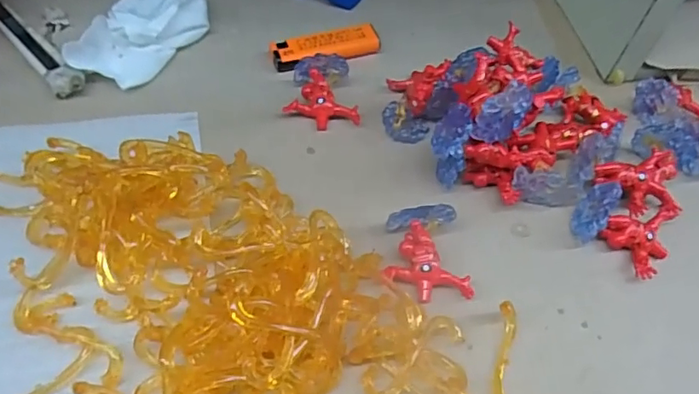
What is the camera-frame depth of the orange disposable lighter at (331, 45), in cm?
40.1
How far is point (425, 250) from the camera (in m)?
0.28
